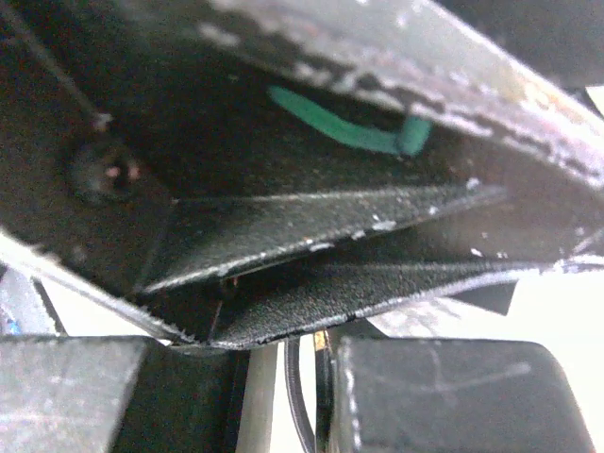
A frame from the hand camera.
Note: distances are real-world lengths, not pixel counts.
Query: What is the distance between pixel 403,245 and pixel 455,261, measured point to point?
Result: 0.9 cm
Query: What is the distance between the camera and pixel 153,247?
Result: 5.7 cm
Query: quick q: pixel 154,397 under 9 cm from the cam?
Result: yes
